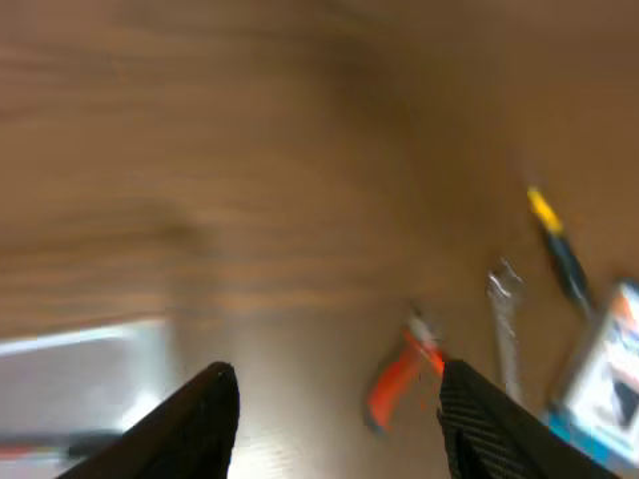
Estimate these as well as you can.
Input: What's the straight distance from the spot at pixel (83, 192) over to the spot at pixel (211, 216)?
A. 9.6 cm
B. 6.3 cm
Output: A
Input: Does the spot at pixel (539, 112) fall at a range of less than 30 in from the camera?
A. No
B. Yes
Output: B
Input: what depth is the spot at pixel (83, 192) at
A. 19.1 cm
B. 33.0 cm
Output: B
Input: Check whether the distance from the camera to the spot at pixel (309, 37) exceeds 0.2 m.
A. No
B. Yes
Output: B
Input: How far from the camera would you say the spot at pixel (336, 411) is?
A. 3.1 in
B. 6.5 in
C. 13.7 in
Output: C
